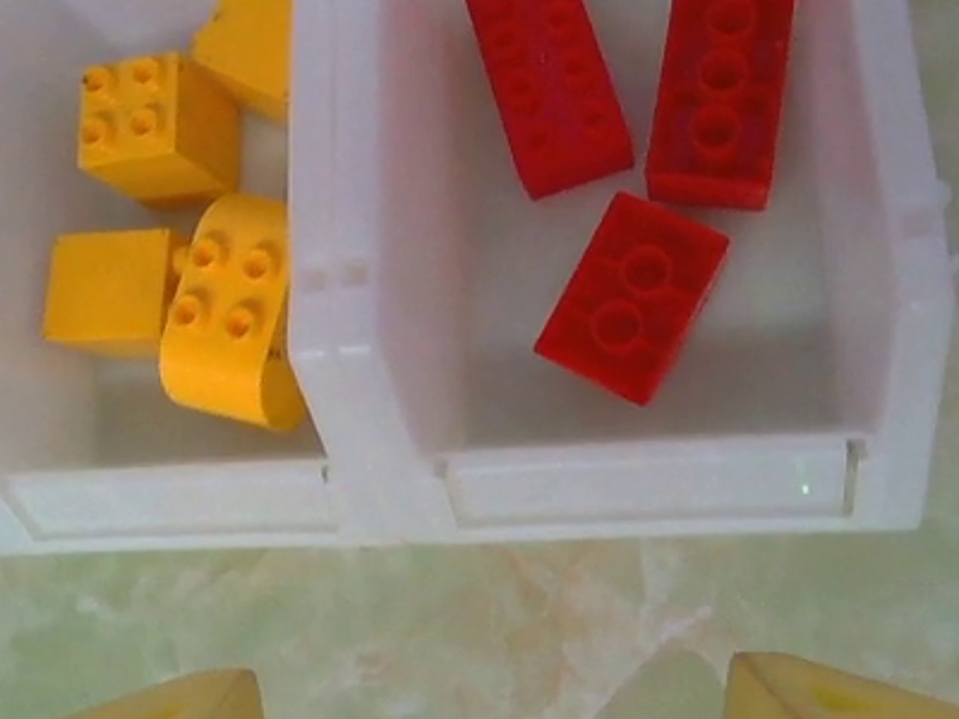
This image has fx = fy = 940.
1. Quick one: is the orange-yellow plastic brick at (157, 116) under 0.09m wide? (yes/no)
yes
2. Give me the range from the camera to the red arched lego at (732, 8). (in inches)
approx. 9.7in
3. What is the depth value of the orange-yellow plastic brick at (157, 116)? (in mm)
approx. 263mm
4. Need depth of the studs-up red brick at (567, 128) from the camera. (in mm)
approx. 253mm
